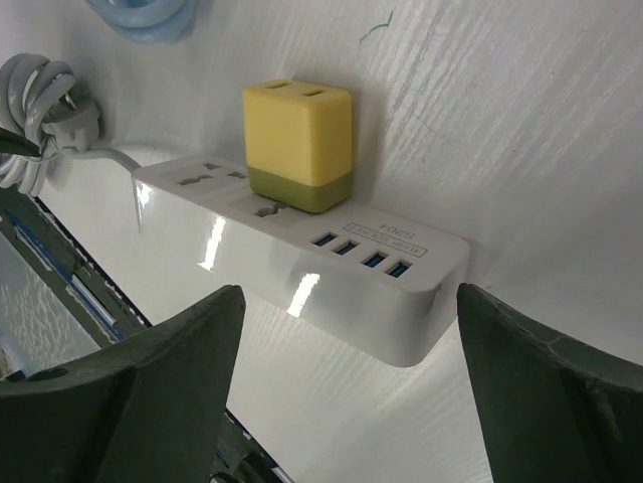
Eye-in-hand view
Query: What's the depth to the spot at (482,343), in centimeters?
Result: 11.7
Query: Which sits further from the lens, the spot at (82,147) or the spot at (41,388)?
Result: spot at (82,147)
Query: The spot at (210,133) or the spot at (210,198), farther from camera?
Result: spot at (210,133)
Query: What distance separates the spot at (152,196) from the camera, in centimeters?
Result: 20.2
